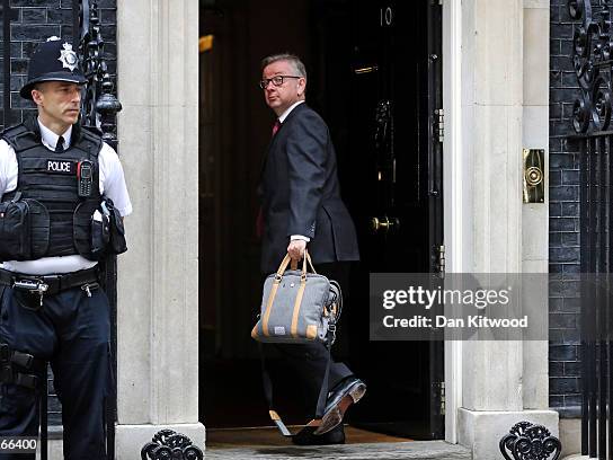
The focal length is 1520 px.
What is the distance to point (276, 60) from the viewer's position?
8.02 m

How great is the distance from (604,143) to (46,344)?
286cm

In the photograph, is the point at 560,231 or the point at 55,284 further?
the point at 560,231

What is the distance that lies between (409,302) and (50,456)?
2.23 m

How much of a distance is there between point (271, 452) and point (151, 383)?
30.0 inches

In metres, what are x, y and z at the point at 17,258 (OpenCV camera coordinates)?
(-1.13, 0.11, 5.91)

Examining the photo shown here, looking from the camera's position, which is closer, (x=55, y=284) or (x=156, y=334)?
(x=55, y=284)

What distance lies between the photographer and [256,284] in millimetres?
13016

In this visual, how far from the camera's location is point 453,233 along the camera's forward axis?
8124 mm

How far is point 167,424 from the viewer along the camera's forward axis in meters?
7.62

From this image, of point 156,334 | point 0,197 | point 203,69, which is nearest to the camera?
point 0,197

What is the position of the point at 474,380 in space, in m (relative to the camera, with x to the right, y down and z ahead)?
(0.89, 0.79, 7.99)

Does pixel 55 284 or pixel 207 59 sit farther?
pixel 207 59

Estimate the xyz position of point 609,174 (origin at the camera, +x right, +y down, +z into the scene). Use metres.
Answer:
(1.42, -0.26, 7.14)

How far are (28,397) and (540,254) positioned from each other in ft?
10.4

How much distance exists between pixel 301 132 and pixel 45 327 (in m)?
2.30

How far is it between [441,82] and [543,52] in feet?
1.91

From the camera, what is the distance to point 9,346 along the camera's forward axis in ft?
19.7

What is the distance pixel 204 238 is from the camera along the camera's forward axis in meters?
13.3

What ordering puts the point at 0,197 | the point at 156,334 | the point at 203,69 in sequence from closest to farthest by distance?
the point at 0,197
the point at 156,334
the point at 203,69

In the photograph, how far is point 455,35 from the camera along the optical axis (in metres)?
8.15

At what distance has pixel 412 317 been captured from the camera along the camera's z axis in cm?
848

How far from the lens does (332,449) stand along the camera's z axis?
316 inches
